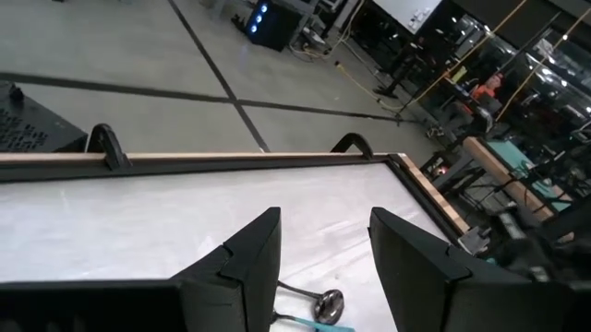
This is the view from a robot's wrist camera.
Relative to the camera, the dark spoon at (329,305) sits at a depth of 40cm.
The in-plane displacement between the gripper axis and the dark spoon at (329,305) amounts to 3cm to the right and 26cm down.
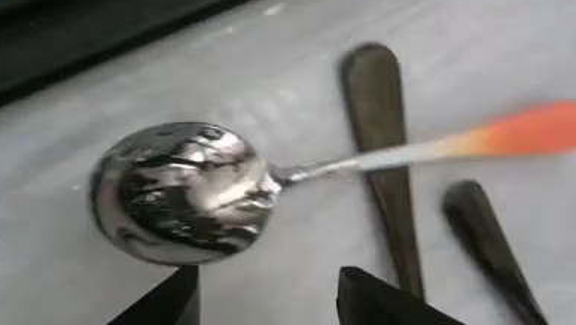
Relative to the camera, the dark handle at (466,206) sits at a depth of 15cm.
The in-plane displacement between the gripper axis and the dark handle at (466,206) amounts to 7cm to the right and 0cm up.
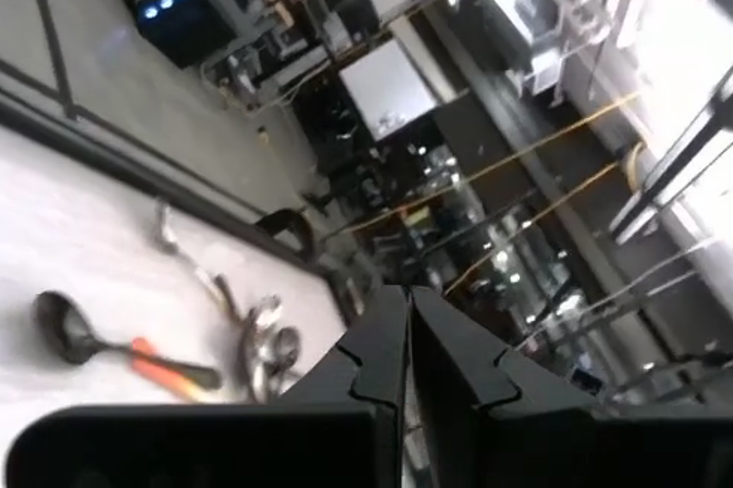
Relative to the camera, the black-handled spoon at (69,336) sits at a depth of 25cm.
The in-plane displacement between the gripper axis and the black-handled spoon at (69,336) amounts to 17cm to the left and 9cm down.
